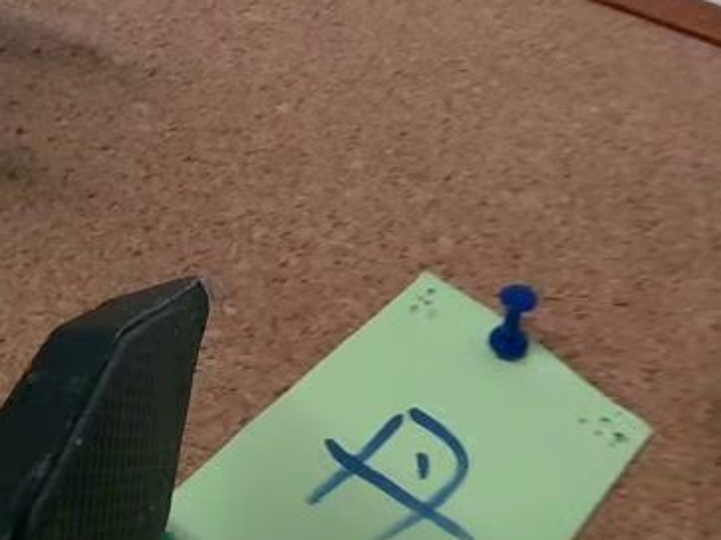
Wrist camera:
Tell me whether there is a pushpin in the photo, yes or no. Yes, there is a pushpin in the photo.
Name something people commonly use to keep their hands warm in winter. Gloves or mittens
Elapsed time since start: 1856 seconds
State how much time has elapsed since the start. 1856 seconds have elapsed since the start.
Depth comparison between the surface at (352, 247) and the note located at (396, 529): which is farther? The surface at (352, 247)
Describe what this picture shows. A pale green note with dark blue handwriting is held by a blue pushpin on a brown corkboard, with a dark gripper finger at the left edge.
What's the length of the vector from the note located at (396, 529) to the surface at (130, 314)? 0.063 m
